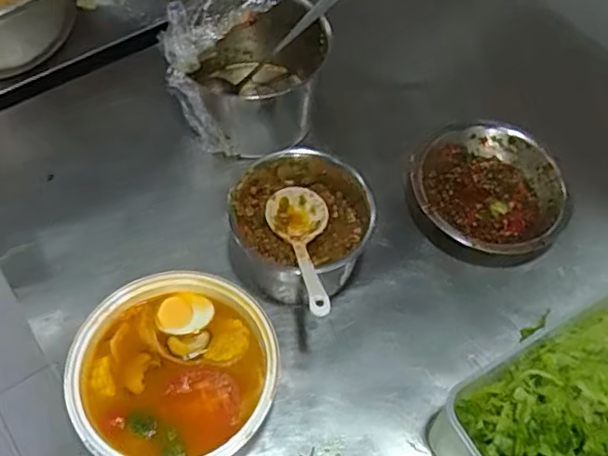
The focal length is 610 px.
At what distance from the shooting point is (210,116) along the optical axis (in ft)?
2.183

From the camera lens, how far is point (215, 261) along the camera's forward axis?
0.644 meters

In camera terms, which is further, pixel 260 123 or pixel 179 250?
pixel 260 123

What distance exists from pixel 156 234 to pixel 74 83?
262 mm

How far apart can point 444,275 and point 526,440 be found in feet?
0.652

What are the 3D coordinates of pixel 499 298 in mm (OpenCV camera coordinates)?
(205, 74, 639)

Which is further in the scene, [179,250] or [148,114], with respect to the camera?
[148,114]

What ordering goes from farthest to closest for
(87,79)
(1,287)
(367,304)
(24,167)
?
(1,287) → (87,79) → (24,167) → (367,304)

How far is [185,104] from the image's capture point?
0.710m

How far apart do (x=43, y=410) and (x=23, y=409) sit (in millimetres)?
45

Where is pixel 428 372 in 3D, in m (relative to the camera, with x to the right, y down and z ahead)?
(0.121, 0.140, 0.589)

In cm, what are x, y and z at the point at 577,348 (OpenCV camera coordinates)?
(24.8, 10.9, 55.2)

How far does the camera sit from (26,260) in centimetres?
63.0

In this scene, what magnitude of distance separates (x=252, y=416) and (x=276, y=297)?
0.148m

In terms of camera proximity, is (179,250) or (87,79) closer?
(179,250)

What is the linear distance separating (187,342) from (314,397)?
0.132 metres

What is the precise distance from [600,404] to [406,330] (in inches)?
7.21

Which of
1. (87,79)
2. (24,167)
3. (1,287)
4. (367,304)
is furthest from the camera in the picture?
(1,287)

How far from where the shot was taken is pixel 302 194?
0.629 meters

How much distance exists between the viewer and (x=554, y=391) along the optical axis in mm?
529

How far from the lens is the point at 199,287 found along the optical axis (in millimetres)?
543

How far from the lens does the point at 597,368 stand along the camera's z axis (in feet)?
1.790

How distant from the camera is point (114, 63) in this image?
79.7 cm
